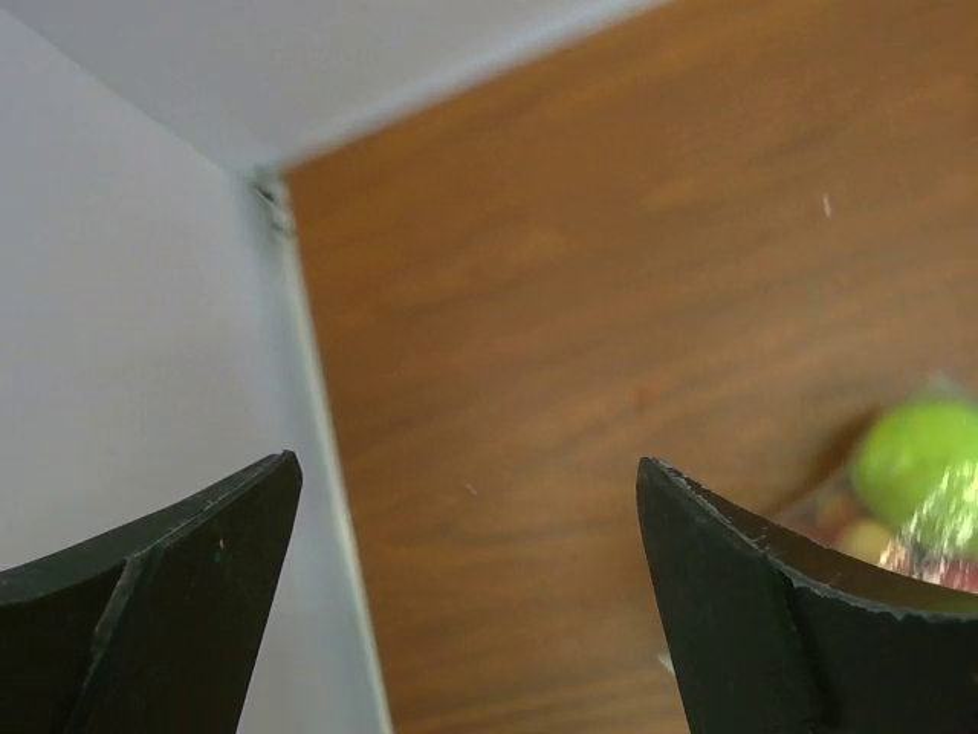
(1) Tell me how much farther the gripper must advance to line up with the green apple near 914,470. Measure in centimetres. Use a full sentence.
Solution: To be level with the green apple near 914,470, the gripper must still advance 7.5 centimetres.
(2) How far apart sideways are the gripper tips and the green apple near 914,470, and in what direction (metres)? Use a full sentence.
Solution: The horizontal offset in the image from the tool tip to the green apple near 914,470 is 0.213 metres right.
